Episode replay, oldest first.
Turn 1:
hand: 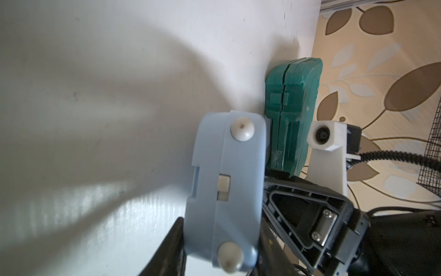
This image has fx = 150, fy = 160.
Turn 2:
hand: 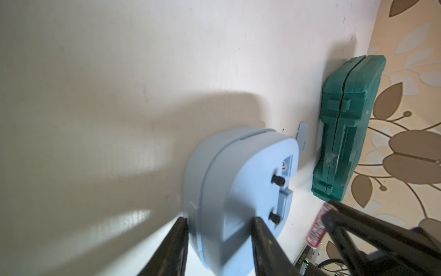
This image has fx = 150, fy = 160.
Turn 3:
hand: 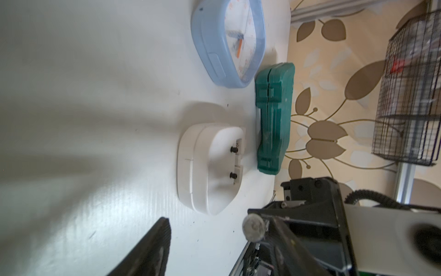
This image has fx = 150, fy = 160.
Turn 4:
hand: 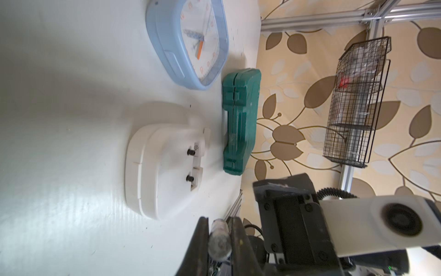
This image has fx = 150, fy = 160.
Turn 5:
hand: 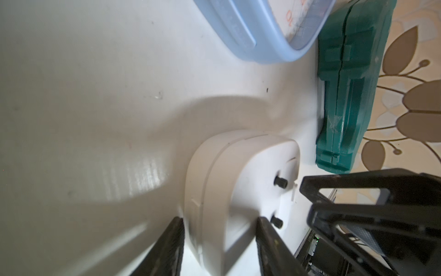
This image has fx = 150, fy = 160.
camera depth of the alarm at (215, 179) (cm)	8.0
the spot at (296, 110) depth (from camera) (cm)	19.4
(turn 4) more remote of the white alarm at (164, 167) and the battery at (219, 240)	white alarm
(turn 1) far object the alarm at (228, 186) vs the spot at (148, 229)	spot at (148, 229)
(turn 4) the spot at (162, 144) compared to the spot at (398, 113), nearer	spot at (162, 144)
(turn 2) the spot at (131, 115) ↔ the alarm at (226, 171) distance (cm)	5.2
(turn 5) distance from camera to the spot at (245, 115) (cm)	12.2
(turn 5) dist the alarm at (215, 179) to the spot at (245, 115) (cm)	6.0
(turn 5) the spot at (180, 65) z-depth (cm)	7.8
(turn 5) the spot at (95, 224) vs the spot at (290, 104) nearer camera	spot at (95, 224)
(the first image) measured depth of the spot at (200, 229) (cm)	7.8
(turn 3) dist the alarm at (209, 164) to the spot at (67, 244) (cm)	10.0
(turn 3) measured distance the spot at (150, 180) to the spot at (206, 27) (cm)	13.5
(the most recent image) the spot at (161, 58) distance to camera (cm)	7.1
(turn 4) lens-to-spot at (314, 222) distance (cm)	16.7
